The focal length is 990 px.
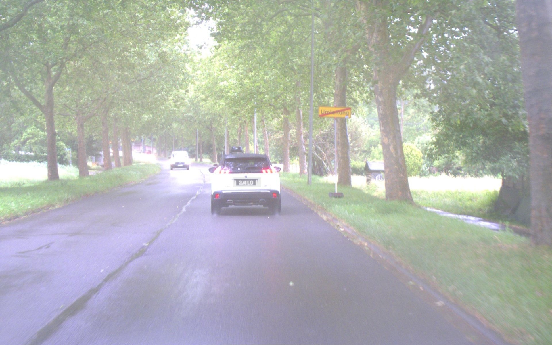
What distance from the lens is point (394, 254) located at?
575 inches

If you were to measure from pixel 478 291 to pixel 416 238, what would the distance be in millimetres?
5529

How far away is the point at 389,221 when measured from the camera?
18.8 metres

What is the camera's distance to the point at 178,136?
78.3 ft

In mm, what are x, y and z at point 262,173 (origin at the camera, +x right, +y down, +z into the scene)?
(-294, 114, 23720)

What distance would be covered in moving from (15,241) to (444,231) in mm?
7587

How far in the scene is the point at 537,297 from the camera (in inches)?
376

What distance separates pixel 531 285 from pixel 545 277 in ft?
3.27

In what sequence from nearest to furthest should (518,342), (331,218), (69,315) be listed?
(518,342) < (69,315) < (331,218)

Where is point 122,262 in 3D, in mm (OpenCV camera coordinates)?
(-2141, 1314, 13952)

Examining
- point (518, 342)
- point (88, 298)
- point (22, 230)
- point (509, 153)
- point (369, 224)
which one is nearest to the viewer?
point (518, 342)

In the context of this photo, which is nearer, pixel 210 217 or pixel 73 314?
pixel 73 314

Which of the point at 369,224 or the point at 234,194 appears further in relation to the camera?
the point at 234,194

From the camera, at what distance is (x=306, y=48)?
52187mm

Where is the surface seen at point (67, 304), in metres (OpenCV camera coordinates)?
(-2.11, 1.37, 10.05)

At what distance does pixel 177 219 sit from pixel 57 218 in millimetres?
3121

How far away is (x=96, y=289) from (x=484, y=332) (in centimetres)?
465

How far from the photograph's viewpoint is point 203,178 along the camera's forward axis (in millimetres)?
23747

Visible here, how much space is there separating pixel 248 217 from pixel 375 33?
8877 mm

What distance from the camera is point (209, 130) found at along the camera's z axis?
23920 mm

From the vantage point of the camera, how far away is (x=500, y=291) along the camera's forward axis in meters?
9.78

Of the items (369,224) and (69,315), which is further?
(369,224)

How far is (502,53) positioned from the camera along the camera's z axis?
24.8 meters
